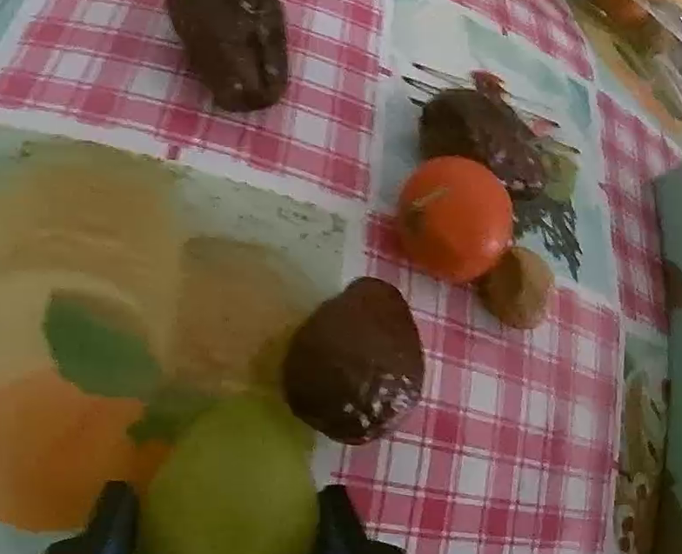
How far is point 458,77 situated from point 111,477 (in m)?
0.191

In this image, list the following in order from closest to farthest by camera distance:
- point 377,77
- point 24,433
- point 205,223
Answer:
point 24,433 < point 205,223 < point 377,77

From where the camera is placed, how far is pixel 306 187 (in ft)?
0.523

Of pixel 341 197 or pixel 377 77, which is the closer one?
pixel 341 197

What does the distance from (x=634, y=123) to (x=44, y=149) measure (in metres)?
0.282

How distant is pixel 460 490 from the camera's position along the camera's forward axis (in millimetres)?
150

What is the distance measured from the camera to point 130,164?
13.8cm

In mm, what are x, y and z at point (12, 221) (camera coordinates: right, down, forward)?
(-84, -17, 120)

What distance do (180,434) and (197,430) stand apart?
0.012 m

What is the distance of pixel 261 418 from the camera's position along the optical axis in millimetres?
117

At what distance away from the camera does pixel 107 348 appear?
12.1 cm

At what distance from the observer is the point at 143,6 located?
15.9 cm

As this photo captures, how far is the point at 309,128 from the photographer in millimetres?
167

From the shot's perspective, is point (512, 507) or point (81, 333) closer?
point (81, 333)

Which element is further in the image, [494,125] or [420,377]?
[494,125]

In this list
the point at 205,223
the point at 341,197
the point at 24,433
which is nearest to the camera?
the point at 24,433

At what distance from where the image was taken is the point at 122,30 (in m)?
0.153

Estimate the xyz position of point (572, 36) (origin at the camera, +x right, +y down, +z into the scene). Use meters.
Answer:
(0.136, -0.136, 0.261)

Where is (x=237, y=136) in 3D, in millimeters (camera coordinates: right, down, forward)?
(-29, -43, 156)

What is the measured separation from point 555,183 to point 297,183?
11.8cm

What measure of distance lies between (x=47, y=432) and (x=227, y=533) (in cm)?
5.1

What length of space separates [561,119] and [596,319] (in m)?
0.093

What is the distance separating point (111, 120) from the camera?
0.140 meters
